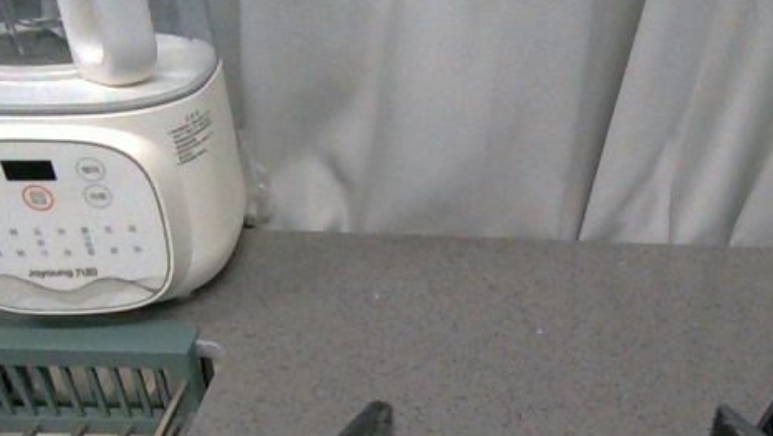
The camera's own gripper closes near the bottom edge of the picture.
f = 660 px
Operator: Would a 500 mm advance of the TCP along its approach vector fall short of the white blender? Write 1 for yes and 0 for no.
Robot: 0
Operator: left or right of the jaws: the white blender
Robot: left
